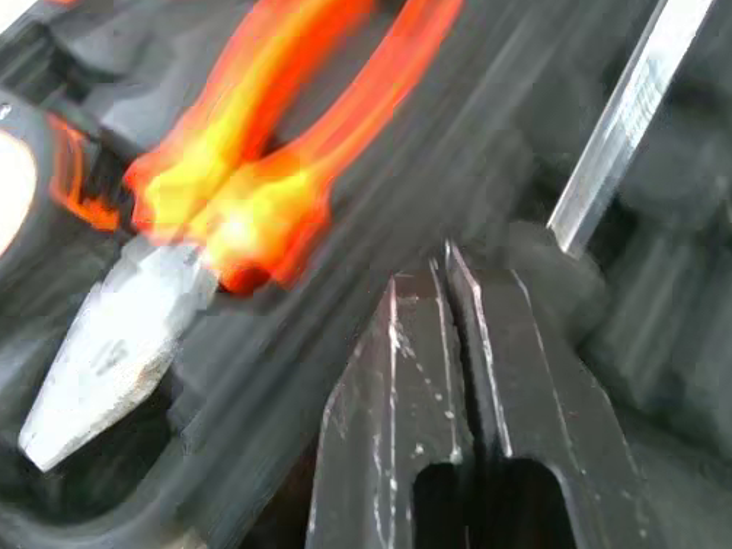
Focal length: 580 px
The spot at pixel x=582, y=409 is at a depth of 61 mm.
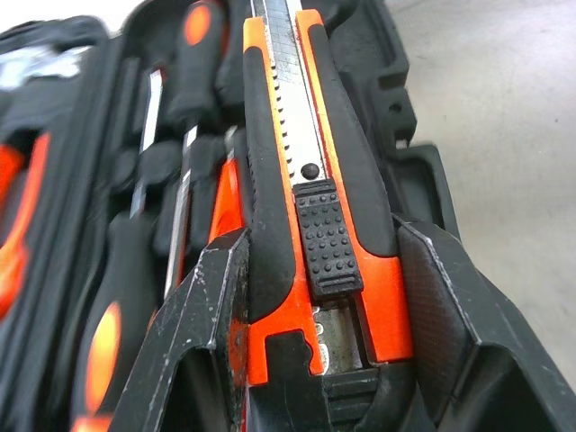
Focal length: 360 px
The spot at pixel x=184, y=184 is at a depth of 146 mm.
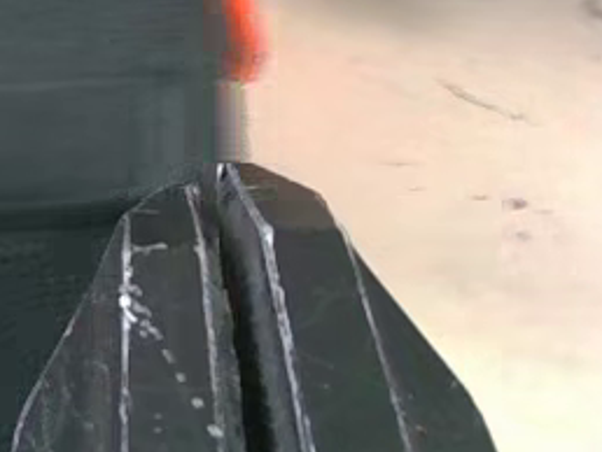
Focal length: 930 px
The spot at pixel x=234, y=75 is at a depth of 112 mm.
